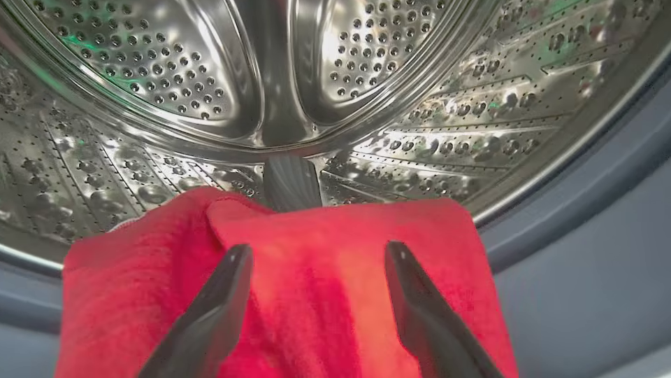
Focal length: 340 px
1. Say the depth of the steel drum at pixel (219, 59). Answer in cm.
36.7
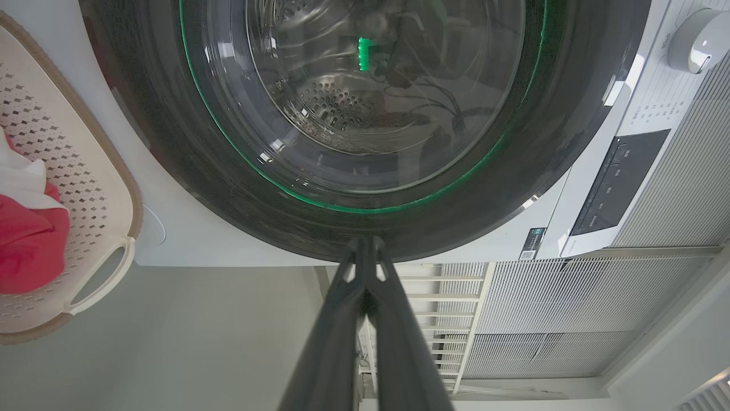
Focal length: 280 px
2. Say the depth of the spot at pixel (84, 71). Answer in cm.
30.3
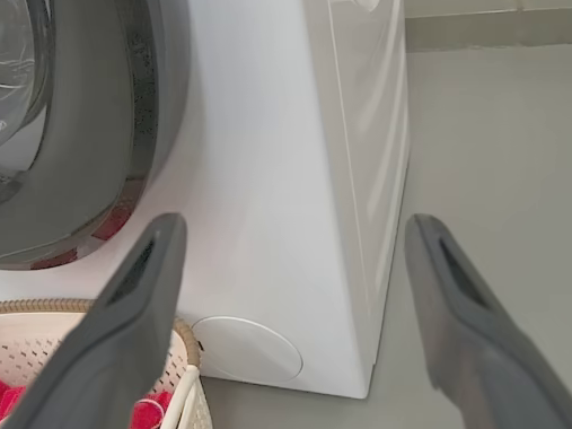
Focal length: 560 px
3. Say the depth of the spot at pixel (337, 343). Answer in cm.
50.1
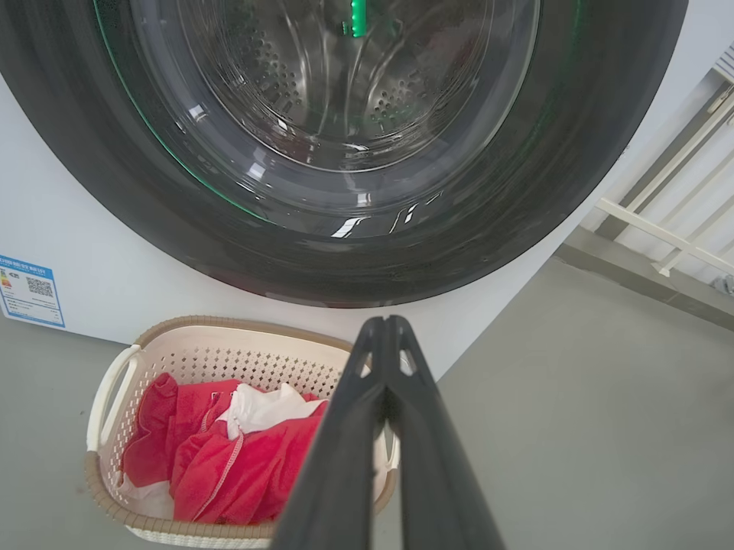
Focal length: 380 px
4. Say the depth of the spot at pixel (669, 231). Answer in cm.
137.6
